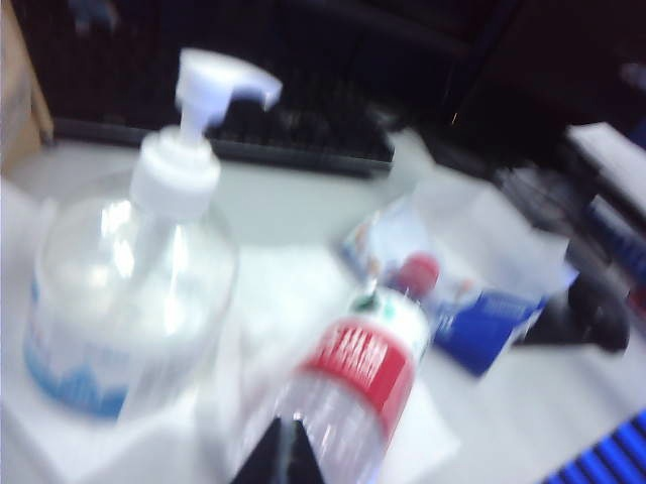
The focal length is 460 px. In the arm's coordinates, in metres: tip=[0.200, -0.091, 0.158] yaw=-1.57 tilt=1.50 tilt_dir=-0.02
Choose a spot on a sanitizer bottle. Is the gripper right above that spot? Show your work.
Sanitizer bottle: at (132, 282)
Where the gripper would land: below the picture
Error right in the picture: about -0.053 m
Error up in the picture: about 0.081 m
Picture right, in the arm's axes = (cos(yaw), sin(yaw)) = (cos(-1.57), sin(-1.57)) = (0.001, -1.000)
Picture up, in the arm's axes = (-sin(yaw), cos(yaw)) = (1.000, 0.001)
Move = error right * picture right + error up * picture up = -0.053 * (0.001, -1.000) + 0.081 * (1.000, 0.001) = (0.081, 0.053) m
New position = tip + move = (0.200, -0.091) + (0.081, 0.053) = (0.281, -0.038) m
Length of the move = sqrt(0.081^2 + 0.053^2) = 0.097 m
Lined up (within 0.02 m)? 0.097 >= 0.02, so no
